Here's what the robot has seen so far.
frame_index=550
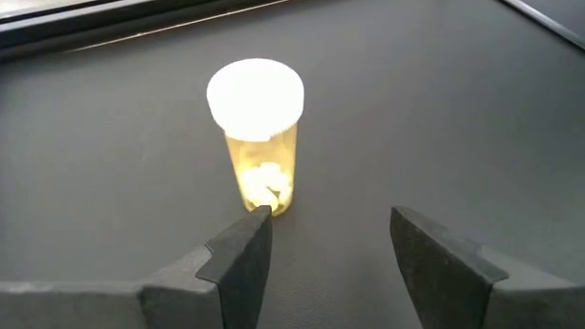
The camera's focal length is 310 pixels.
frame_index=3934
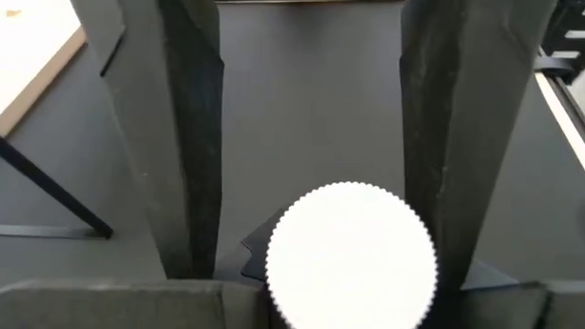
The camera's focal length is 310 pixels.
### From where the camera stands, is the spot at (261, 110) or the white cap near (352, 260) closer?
the white cap near (352, 260)

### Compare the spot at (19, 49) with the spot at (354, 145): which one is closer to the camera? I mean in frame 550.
the spot at (354, 145)

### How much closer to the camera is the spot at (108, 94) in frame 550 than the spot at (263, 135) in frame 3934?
21.9 centimeters

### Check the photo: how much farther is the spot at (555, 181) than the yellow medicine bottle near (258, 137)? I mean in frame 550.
5.5 centimeters

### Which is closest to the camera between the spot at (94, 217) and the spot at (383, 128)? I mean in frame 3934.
the spot at (94, 217)

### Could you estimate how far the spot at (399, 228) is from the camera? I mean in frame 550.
9.5 centimeters

